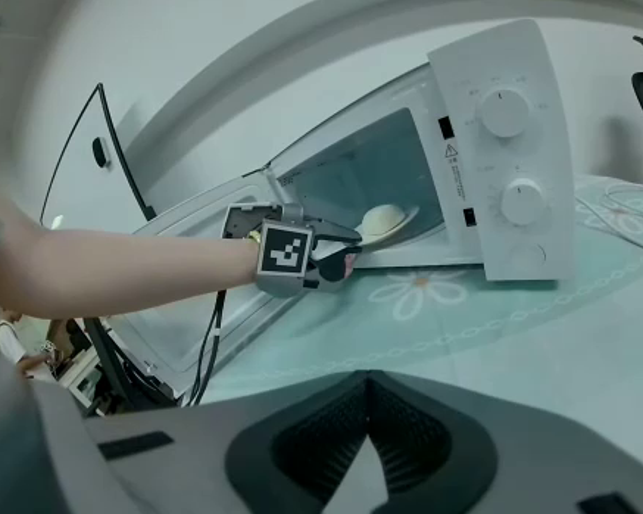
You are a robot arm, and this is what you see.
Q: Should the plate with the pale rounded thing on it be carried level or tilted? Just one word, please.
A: Level
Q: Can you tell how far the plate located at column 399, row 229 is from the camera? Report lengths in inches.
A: Around 14 in.
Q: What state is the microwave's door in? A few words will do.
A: Wide open
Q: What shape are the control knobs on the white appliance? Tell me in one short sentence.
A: The control knobs are round.
